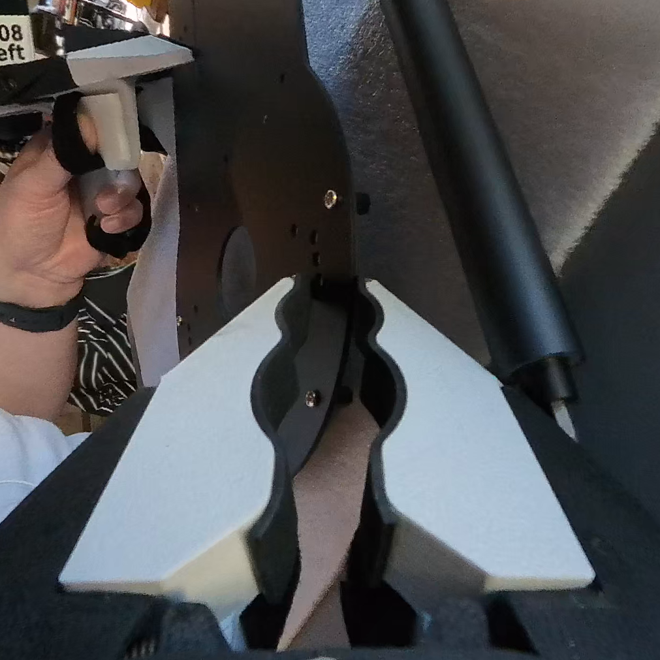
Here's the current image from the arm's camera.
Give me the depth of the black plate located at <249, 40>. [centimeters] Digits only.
19.8
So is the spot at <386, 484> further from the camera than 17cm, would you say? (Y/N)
N
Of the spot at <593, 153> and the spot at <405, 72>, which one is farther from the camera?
spot at <405, 72>
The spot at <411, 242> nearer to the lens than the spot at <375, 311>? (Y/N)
N
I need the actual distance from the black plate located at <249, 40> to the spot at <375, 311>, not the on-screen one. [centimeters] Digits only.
13.9
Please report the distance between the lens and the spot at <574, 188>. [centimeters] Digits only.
11.0
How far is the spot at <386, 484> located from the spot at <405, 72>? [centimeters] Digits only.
11.2
